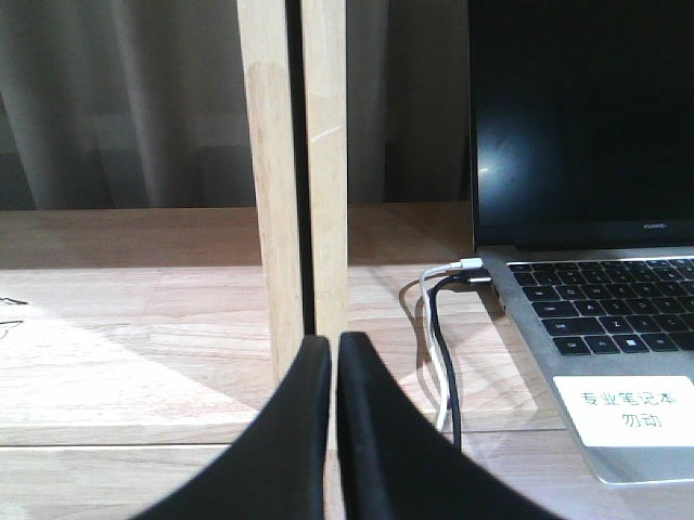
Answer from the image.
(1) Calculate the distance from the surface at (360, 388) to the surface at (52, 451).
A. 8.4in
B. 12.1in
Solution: B. 12.1in
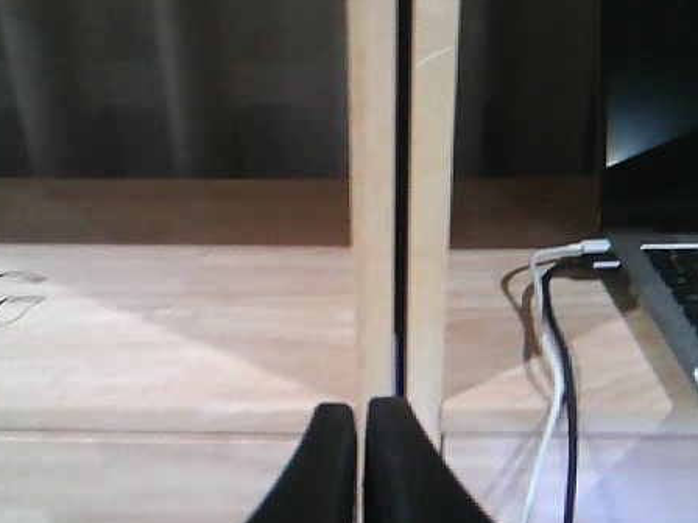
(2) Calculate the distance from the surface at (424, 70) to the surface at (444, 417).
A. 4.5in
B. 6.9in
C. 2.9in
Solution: B. 6.9in
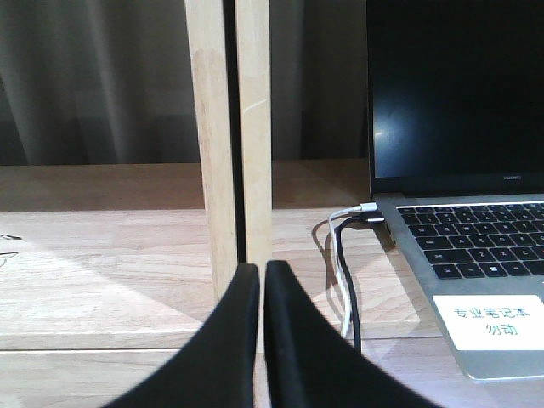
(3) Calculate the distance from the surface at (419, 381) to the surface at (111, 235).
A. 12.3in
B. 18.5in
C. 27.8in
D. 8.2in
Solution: A. 12.3in
